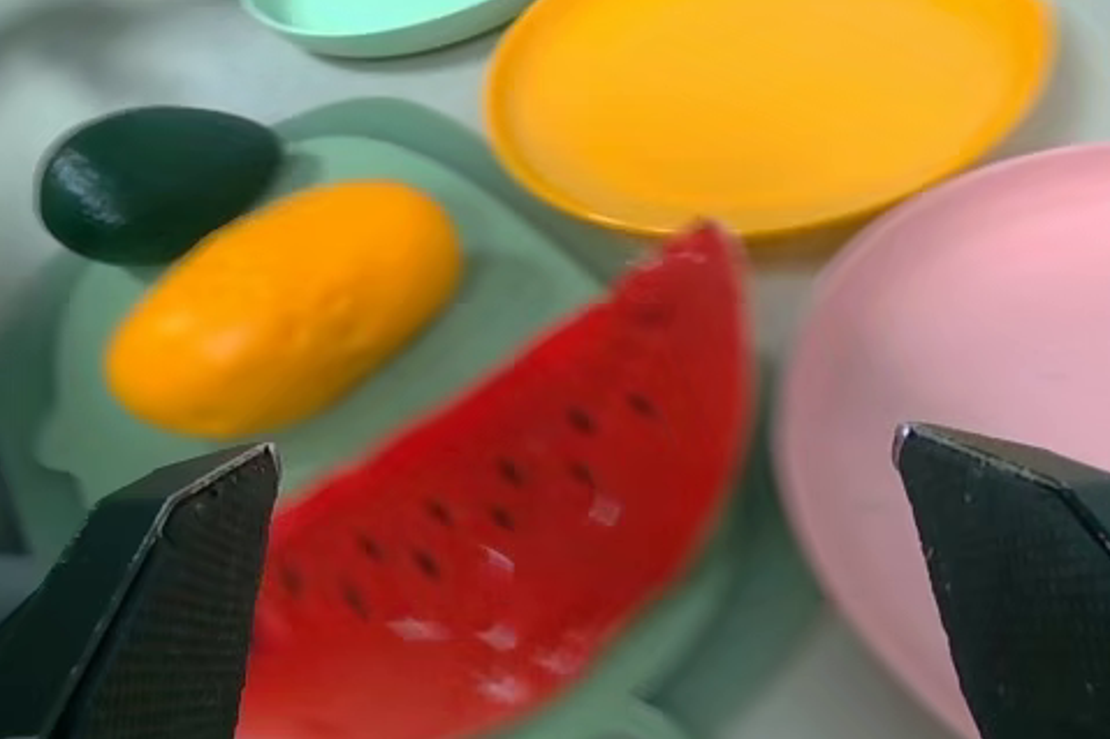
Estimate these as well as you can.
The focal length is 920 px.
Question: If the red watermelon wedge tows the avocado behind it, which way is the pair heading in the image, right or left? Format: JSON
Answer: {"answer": "right"}

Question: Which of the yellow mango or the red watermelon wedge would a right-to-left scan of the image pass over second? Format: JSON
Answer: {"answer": "the yellow mango"}

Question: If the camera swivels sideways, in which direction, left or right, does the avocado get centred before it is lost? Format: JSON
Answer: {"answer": "left"}

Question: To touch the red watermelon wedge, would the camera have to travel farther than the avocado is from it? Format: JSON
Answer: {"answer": "no"}

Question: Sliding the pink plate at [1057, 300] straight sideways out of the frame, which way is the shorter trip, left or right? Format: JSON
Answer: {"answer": "right"}

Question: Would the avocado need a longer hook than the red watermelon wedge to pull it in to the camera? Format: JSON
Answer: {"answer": "yes"}

